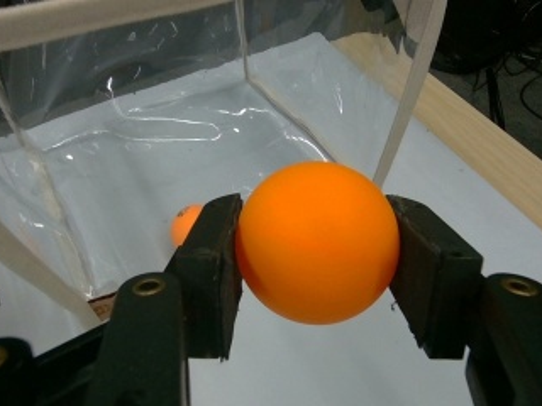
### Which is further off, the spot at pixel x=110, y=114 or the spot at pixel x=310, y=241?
spot at pixel x=110, y=114

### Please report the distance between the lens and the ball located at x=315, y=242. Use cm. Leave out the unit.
6.7

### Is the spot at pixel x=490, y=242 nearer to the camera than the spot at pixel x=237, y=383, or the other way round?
spot at pixel x=237, y=383

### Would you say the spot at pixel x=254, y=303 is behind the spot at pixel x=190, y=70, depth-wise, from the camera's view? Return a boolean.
false

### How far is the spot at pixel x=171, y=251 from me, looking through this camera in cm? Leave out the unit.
29.8

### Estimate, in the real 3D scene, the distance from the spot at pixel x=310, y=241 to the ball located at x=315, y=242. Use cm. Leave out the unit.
0.1

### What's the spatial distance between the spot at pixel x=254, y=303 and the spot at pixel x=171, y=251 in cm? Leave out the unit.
8.0

